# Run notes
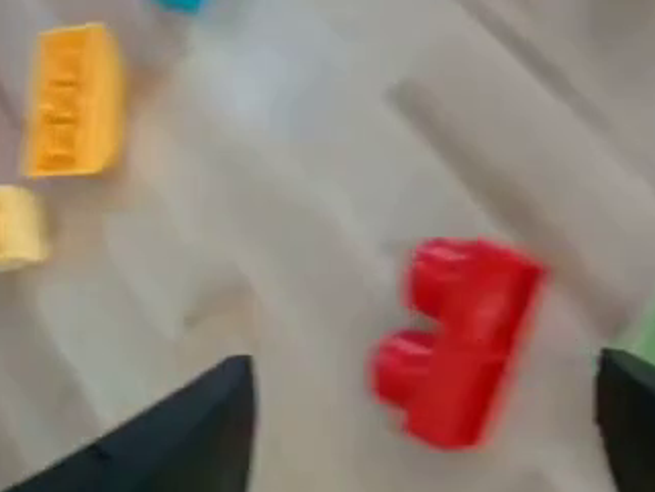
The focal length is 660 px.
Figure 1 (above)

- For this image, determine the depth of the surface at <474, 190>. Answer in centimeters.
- I'd say 23.1 cm.
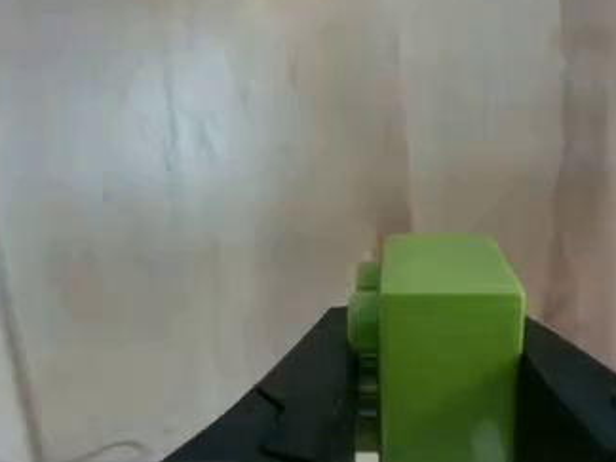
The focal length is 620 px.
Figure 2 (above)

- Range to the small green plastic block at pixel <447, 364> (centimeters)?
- It's about 8.1 cm away.
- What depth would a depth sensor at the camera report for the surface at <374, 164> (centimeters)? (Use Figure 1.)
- 24.9 cm.
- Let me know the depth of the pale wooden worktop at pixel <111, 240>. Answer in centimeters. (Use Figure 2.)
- The depth is 13.2 cm.
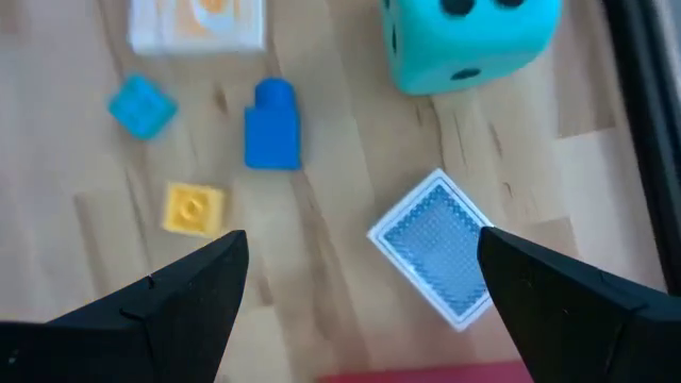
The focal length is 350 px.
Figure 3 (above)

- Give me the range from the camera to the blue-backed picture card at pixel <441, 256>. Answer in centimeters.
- Roughly 22.7 cm.
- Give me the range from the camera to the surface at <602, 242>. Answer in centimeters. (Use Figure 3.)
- Roughly 24.0 cm.
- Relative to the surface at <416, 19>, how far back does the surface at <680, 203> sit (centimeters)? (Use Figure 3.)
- Close to 5.3 cm.
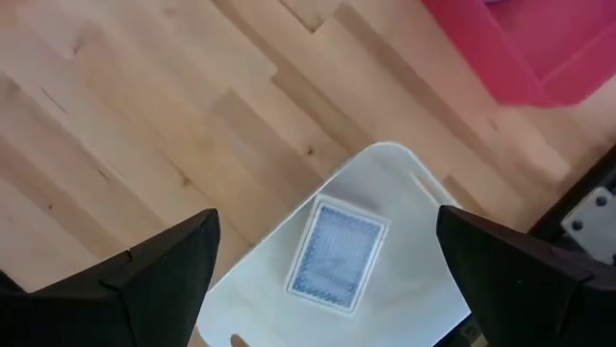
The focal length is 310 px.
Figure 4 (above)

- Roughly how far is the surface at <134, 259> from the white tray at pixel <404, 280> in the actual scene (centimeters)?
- I'd say 25.9 cm.
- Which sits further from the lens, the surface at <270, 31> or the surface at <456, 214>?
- The surface at <270, 31> is more distant.
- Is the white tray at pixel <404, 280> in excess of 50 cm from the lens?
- Nope
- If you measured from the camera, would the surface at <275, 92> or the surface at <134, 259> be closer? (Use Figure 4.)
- The surface at <134, 259>, by the look of it.
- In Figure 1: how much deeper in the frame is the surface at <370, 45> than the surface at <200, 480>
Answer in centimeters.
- 17.8 cm.
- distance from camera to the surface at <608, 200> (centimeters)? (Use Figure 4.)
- Roughly 27.3 cm.
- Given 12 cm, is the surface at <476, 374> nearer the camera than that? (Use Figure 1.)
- Nope
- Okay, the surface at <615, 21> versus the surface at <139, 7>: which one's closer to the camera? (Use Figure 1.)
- The surface at <615, 21> is closer.
